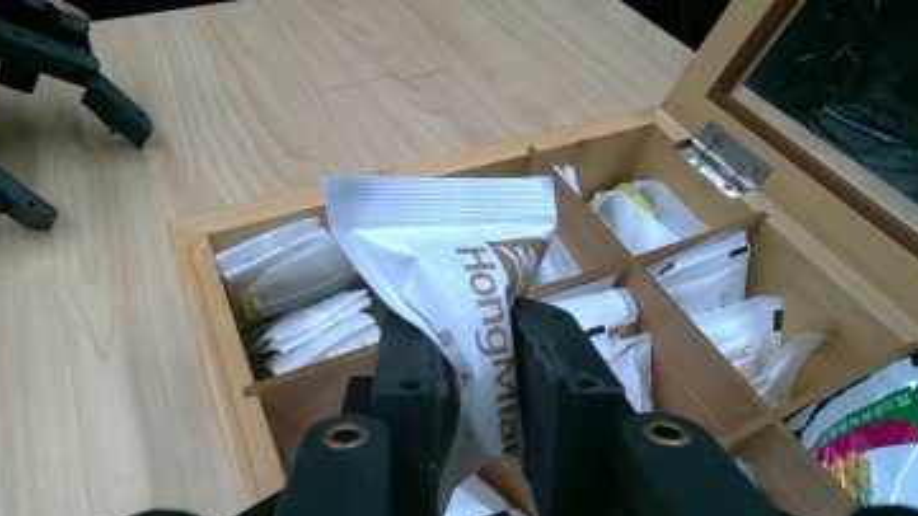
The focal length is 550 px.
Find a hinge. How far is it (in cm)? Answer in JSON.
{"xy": [713, 151], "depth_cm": 24.7}
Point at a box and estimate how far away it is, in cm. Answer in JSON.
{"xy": [863, 260], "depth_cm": 20.6}
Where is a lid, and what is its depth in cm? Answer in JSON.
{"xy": [825, 77], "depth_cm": 147.7}
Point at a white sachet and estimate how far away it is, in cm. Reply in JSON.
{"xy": [443, 237], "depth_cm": 9.9}
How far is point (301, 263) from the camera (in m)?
0.201
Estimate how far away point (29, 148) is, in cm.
33.0
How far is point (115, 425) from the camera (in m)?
0.228
